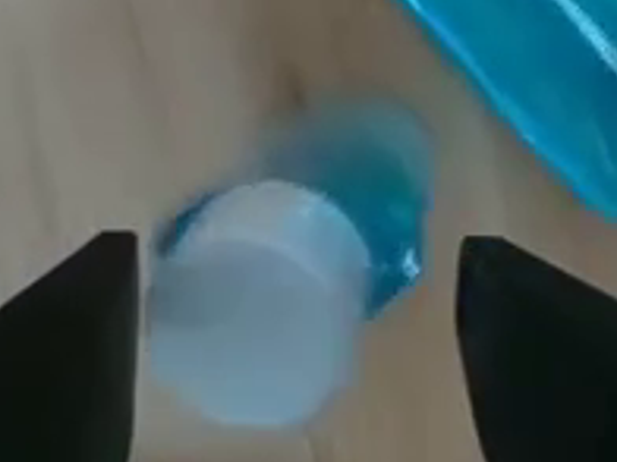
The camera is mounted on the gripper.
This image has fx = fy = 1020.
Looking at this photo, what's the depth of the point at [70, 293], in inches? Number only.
3.5
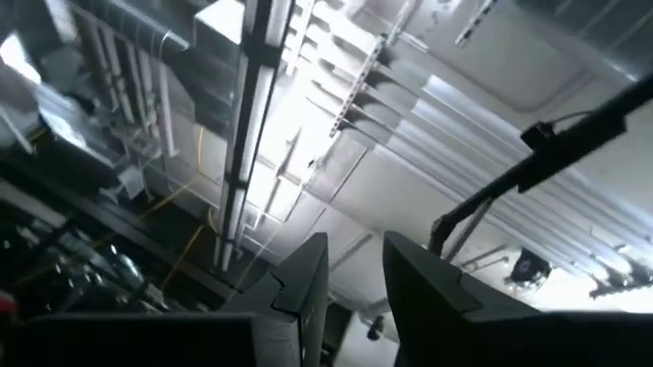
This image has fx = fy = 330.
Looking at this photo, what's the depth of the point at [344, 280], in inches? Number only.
189.7
